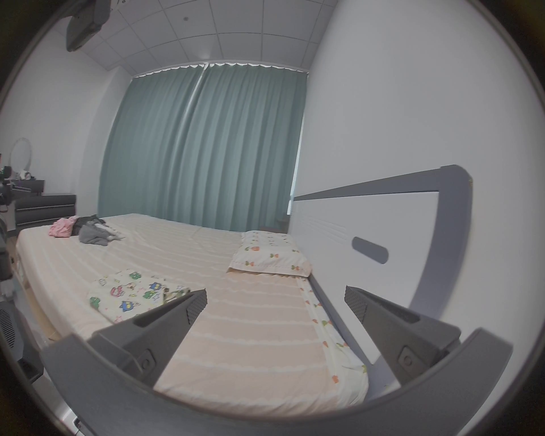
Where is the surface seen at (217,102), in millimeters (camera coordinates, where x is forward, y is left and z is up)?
(1651, 760, 1633)

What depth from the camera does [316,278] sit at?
64.4cm

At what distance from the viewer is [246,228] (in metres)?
1.90

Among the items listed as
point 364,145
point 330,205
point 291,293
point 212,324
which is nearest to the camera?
point 212,324

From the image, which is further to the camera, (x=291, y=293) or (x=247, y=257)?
(x=247, y=257)

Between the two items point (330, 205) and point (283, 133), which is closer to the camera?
point (330, 205)

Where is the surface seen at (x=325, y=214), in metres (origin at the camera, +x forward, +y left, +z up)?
(0.697, -0.260, 0.023)

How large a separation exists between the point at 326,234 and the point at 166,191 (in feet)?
6.69

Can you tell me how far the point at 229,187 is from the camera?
180.1cm

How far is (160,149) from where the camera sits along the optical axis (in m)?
1.63

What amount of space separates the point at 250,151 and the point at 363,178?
5.398 feet

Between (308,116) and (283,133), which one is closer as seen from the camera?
(308,116)

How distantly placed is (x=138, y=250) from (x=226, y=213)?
4.039 feet

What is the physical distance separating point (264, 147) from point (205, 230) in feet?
4.12

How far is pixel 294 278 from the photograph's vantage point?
0.70 m

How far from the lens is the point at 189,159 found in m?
1.71

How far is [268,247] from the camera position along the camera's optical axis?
79.1 centimetres

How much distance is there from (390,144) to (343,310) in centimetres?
49.3

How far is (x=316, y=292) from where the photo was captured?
1.931ft

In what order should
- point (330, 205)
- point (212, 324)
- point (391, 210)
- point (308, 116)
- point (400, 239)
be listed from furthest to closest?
point (308, 116), point (330, 205), point (212, 324), point (391, 210), point (400, 239)

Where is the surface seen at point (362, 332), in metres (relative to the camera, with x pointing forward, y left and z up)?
(0.275, -0.229, -0.285)

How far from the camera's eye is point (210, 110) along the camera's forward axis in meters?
1.66

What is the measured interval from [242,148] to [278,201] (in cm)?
83.5
